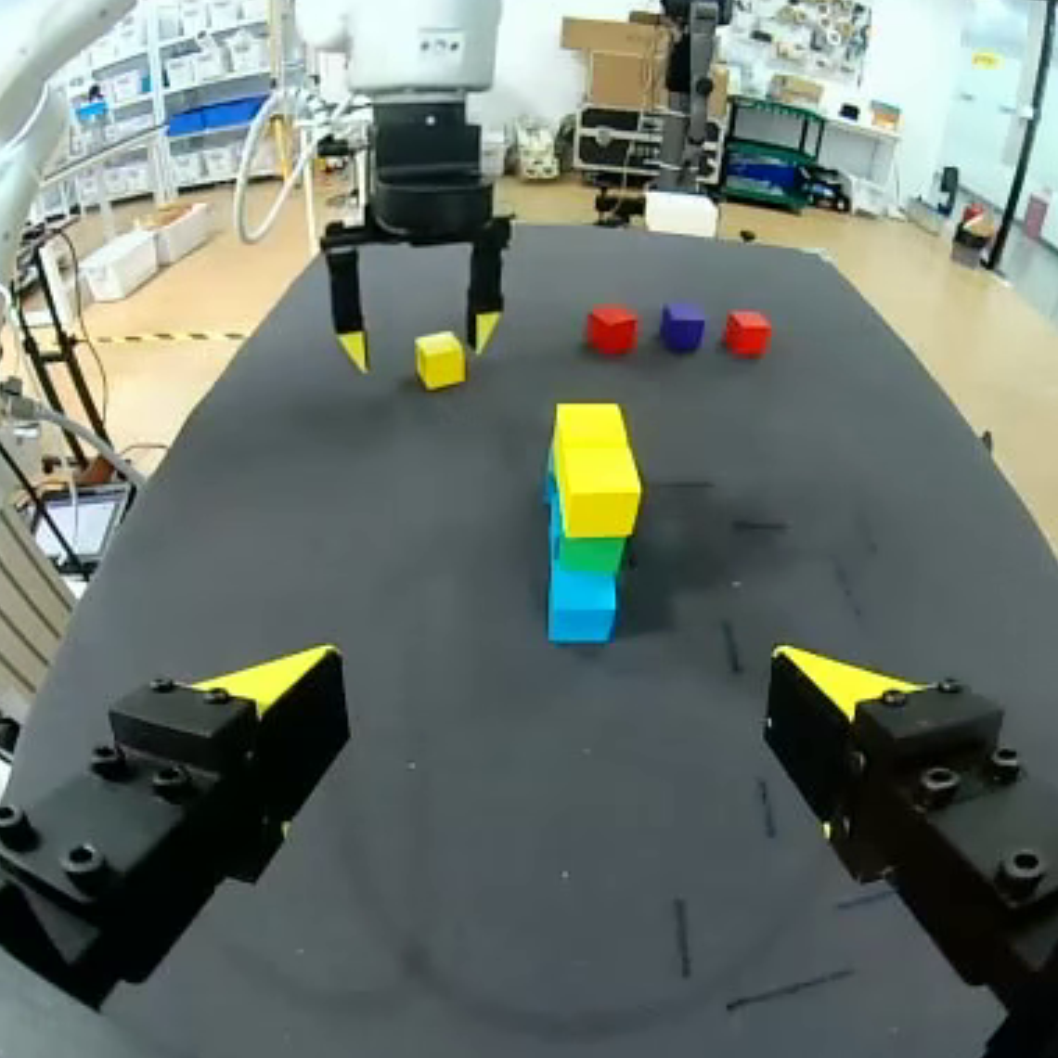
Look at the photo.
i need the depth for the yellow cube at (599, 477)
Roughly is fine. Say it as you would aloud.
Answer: twenty-five centimetres
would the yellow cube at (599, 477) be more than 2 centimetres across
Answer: yep
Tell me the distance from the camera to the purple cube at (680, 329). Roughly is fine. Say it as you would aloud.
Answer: fifty-one centimetres
